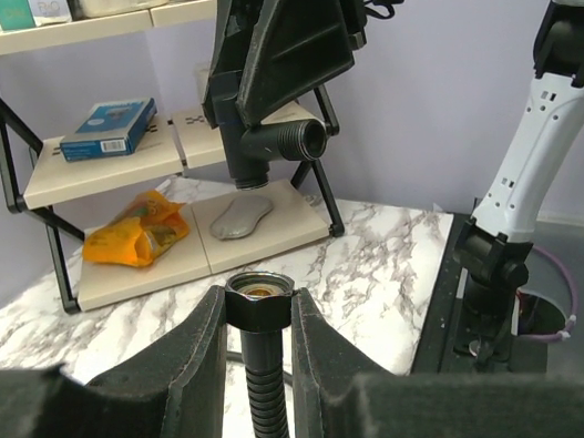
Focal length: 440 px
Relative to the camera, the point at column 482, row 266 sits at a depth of 22 inches.
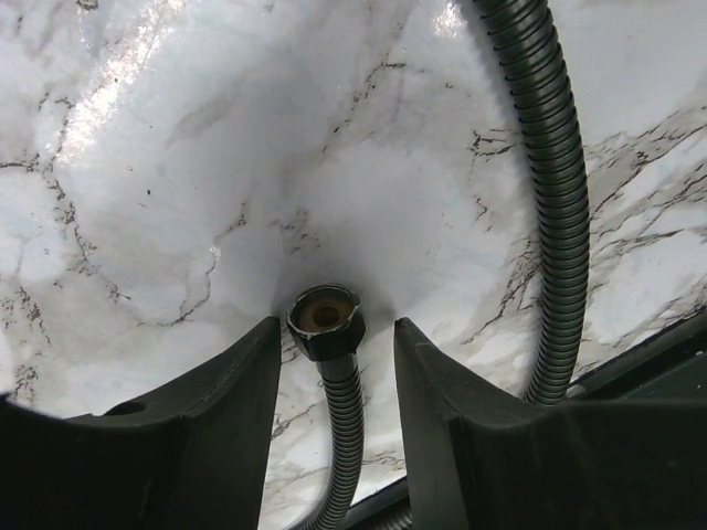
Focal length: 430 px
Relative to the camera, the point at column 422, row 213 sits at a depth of 5 inches.
